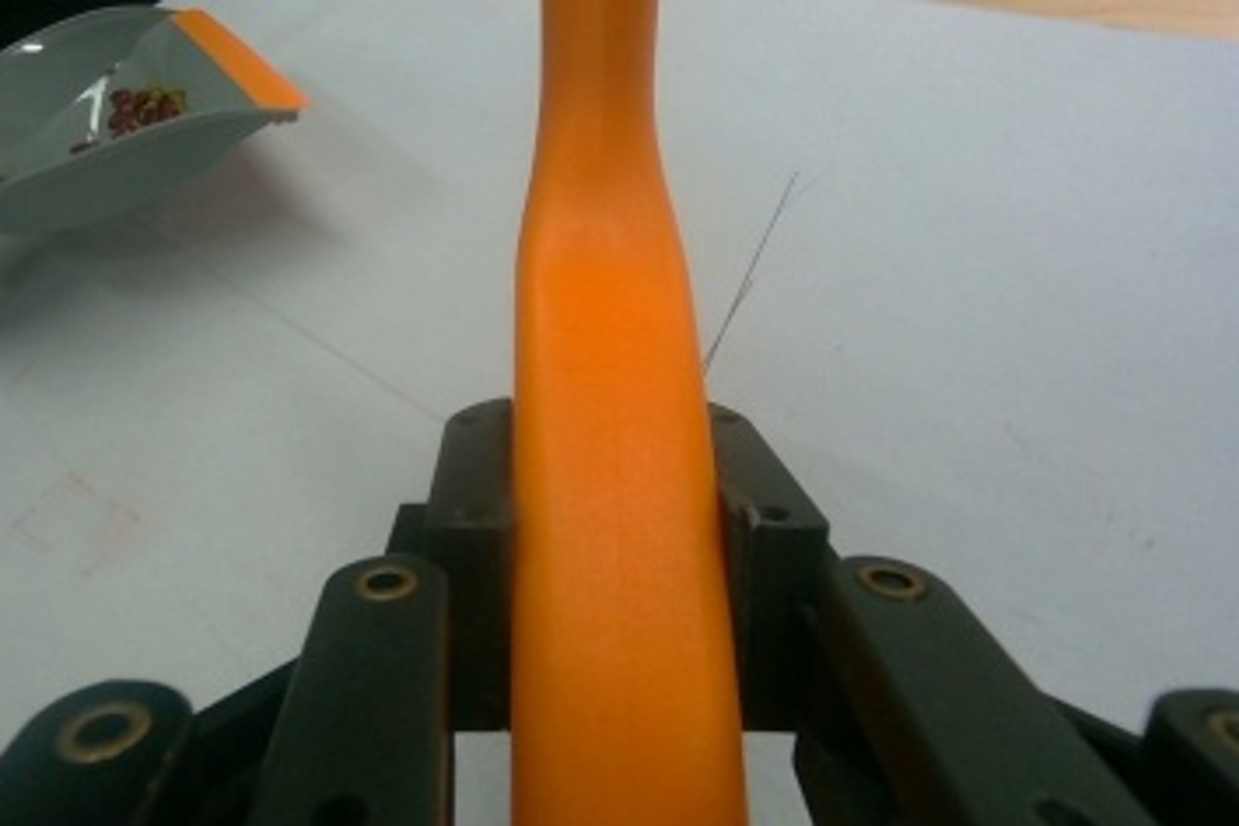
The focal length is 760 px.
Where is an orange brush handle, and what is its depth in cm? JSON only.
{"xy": [624, 719], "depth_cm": 7.2}
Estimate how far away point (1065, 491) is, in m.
0.190
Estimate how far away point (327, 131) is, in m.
0.374
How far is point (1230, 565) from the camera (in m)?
0.171
